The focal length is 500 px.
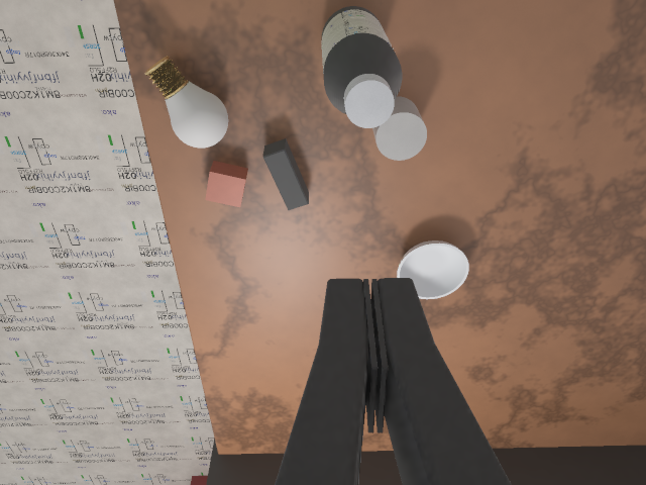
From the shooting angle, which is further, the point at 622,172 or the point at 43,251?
the point at 43,251

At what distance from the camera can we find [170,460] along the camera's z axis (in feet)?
6.819

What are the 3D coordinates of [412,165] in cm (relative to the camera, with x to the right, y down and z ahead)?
(9.0, -7.8, 50.4)

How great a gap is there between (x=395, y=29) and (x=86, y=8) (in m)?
0.923

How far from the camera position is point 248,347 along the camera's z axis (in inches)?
25.68

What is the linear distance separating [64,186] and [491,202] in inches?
46.52

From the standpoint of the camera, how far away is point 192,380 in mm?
1788

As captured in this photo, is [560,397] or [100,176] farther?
[100,176]

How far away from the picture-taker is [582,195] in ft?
1.732

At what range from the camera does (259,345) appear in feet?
2.134

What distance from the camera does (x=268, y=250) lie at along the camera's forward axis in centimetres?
56.2

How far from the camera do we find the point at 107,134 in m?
1.244

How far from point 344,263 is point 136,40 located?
30.8 centimetres

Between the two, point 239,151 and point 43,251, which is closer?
point 239,151

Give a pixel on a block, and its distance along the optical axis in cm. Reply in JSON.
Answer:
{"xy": [286, 174], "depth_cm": 47.8}

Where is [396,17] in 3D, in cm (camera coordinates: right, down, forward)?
(6.2, -19.1, 42.3)

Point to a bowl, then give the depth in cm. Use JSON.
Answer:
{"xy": [434, 268], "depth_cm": 57.6}

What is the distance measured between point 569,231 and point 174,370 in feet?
4.969

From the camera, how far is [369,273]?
1.916ft

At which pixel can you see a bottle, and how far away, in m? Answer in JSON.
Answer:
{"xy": [359, 67], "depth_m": 0.313}

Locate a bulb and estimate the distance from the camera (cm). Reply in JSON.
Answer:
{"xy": [190, 106], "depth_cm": 42.0}

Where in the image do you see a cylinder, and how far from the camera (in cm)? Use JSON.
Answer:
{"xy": [402, 131], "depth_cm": 43.9}
